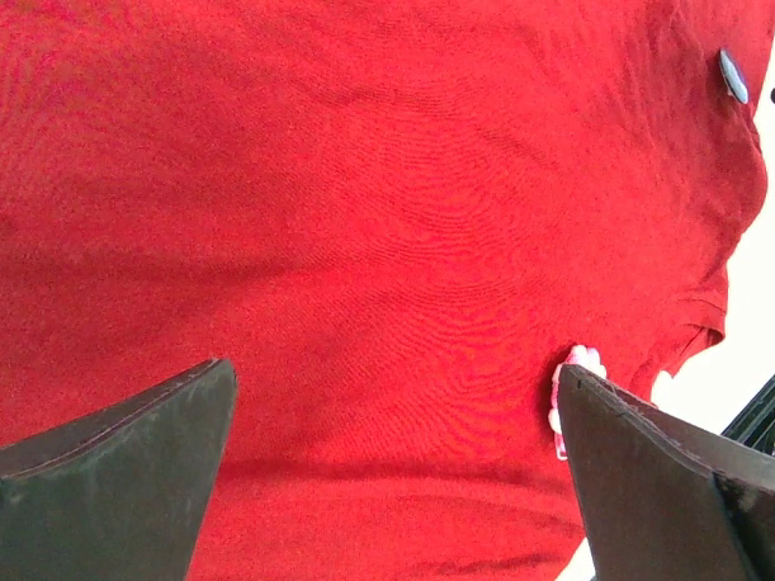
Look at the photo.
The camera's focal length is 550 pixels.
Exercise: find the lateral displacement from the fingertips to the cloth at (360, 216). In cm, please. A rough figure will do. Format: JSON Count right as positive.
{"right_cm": -2}
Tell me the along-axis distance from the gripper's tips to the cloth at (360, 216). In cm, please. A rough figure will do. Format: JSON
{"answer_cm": 10}
